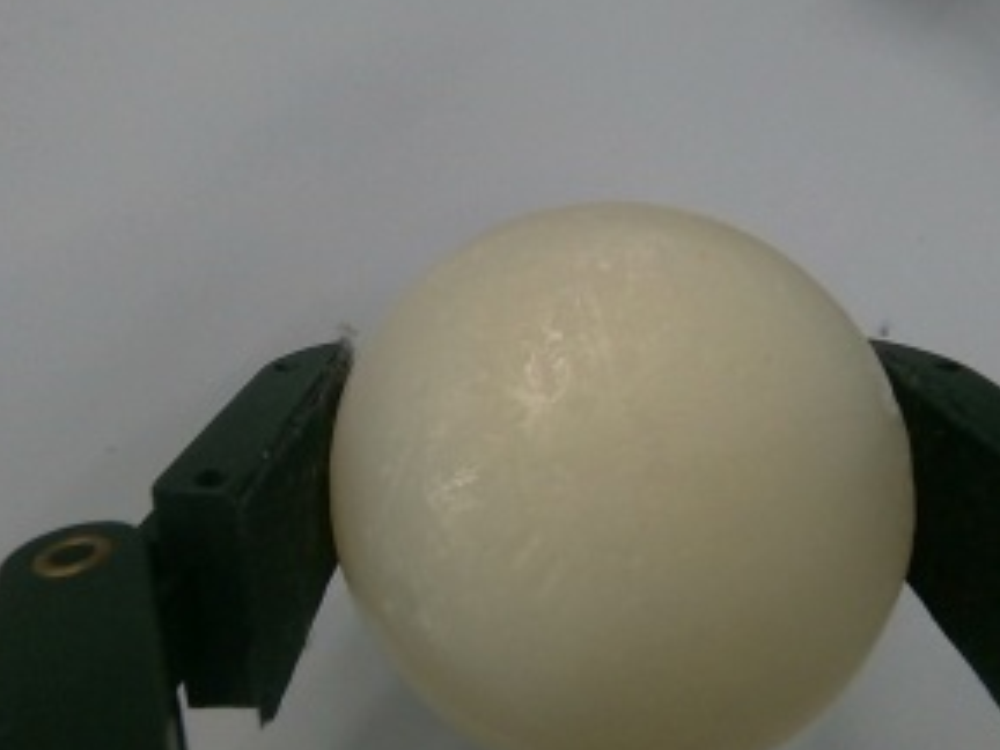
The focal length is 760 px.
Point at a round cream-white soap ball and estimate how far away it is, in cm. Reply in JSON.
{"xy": [623, 470], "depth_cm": 7.2}
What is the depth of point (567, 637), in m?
0.070
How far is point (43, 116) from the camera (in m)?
0.178
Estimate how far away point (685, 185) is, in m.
0.174
